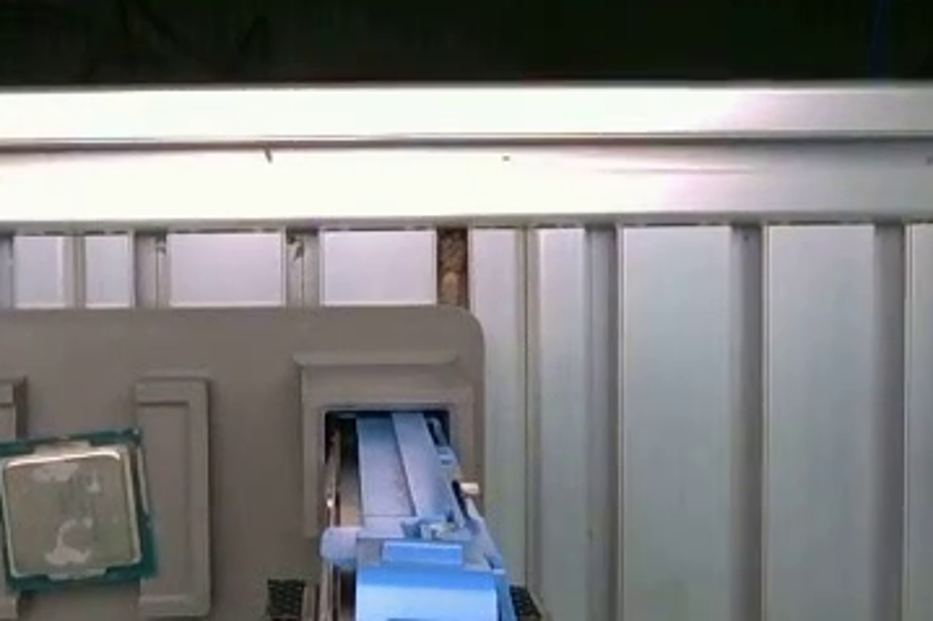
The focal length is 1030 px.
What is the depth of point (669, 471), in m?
0.28
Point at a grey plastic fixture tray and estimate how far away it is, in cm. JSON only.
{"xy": [71, 346], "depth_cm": 26.1}
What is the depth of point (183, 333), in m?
0.26
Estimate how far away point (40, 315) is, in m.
0.26
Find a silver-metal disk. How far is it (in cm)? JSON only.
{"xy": [393, 474], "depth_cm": 18.7}
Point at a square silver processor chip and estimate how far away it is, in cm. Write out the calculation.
Location: (71, 507)
Opposite edges: (65, 437), (79, 582)
Apparent size = √((79 - 65)² + (582 - 437)²) = 146 px
Physical size ≈ 3.6 cm
Distance from the camera = focal length × physical size / apparent size = 1030 × 3.6 / 146 = 25.4 cm
